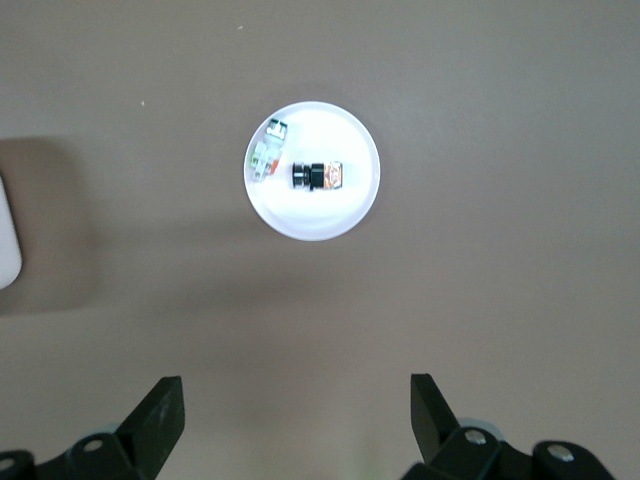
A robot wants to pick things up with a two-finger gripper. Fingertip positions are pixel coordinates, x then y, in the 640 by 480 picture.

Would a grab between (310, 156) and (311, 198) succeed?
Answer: Yes

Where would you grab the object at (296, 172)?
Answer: [[286, 177], [333, 177]]

